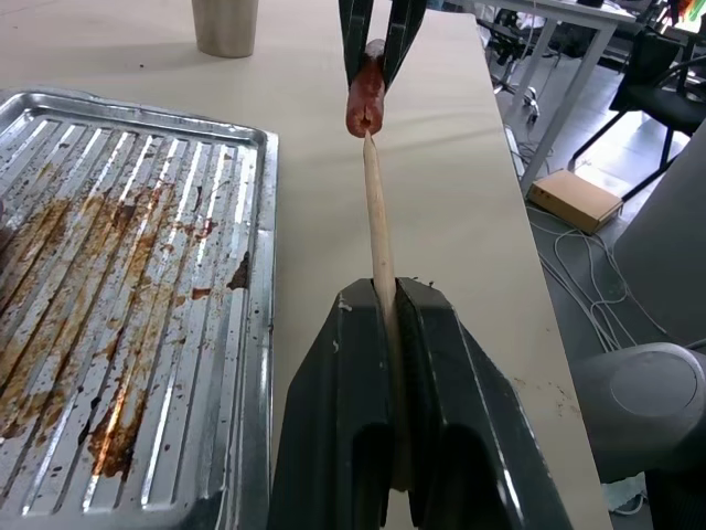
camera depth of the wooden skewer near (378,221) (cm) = 12.5
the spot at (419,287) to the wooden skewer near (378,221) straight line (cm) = 4.1
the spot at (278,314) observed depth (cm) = 16.2
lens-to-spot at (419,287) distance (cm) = 8.9
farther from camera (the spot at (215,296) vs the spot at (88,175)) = spot at (88,175)
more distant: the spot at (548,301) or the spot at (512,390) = spot at (548,301)
